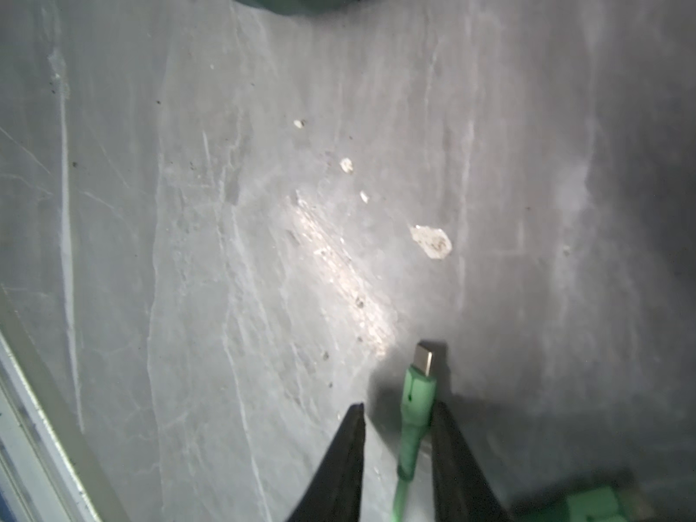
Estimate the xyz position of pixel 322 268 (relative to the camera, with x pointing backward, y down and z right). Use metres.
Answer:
(-0.101, 0.002, -0.007)

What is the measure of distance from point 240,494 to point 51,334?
0.115 m

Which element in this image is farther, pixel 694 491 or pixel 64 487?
pixel 64 487

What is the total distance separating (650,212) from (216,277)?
137 mm

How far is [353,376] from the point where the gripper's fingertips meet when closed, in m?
0.018

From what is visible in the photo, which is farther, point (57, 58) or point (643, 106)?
point (57, 58)

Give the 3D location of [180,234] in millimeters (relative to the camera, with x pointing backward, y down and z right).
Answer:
(-123, -10, -63)

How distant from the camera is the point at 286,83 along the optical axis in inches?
3.86

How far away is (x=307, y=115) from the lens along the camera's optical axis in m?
0.096

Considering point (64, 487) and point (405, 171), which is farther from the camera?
point (64, 487)

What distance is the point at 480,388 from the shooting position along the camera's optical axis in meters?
0.084

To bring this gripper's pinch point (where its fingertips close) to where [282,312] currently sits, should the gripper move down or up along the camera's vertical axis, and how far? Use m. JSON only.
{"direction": "up", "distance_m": 0.031}

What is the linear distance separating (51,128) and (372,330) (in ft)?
0.521

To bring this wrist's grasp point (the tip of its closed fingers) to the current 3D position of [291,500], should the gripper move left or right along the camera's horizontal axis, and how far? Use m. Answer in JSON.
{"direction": "left", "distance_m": 0.035}

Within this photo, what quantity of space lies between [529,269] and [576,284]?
0.040 feet

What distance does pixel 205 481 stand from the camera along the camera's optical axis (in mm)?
133

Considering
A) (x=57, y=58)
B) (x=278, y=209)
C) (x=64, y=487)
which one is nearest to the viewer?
(x=278, y=209)

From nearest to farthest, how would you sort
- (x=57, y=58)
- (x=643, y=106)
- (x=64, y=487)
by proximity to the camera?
(x=643, y=106)
(x=57, y=58)
(x=64, y=487)

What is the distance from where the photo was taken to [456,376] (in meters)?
0.087

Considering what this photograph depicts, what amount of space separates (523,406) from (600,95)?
0.081 meters

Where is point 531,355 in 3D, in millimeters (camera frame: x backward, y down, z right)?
(-78, 25, 53)

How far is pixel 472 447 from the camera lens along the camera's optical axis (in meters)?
0.088

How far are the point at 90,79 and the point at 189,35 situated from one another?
0.051 metres

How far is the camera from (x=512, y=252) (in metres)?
0.077

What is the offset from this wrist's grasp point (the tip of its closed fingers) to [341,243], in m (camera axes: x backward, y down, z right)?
(-0.002, -0.054, -0.016)

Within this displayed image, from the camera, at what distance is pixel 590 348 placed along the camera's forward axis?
0.072m

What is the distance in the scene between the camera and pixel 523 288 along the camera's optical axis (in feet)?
0.252
